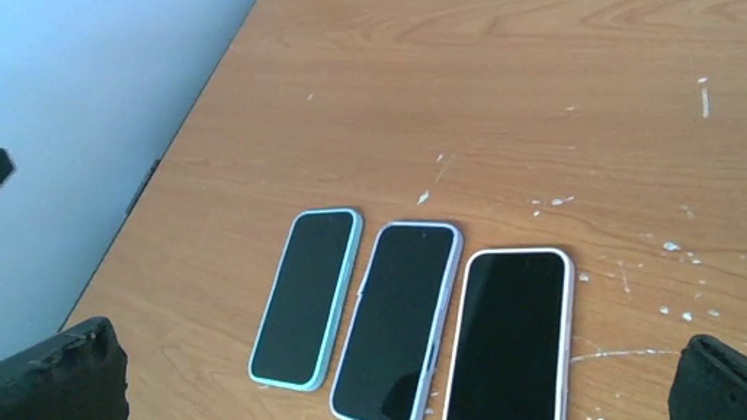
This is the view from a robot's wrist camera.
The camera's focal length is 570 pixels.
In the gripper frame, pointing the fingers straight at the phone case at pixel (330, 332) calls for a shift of 0.054 m to the left and 0.252 m down.
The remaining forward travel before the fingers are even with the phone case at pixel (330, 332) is 0.256 m.
